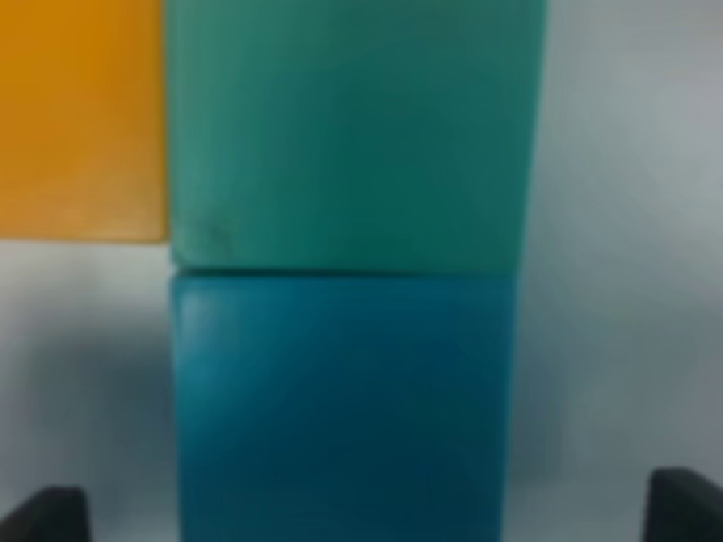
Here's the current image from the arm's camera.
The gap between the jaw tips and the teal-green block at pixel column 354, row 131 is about 0.060 meters.
